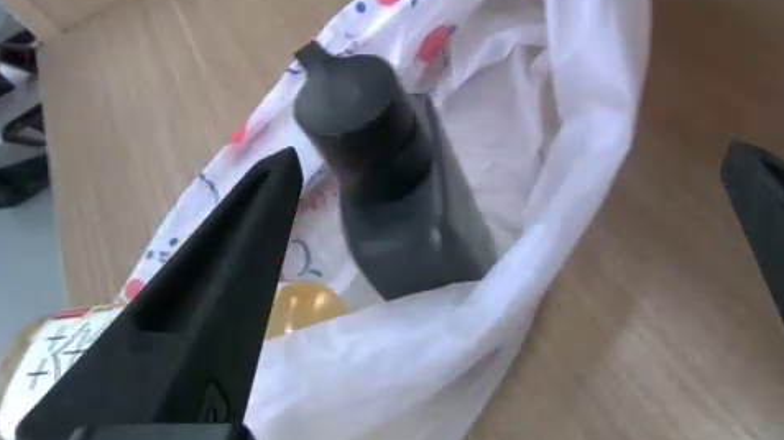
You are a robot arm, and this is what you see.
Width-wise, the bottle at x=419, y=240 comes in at 4 centimeters.
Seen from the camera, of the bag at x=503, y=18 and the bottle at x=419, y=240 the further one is the bag.
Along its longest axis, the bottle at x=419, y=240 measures 8 centimeters.
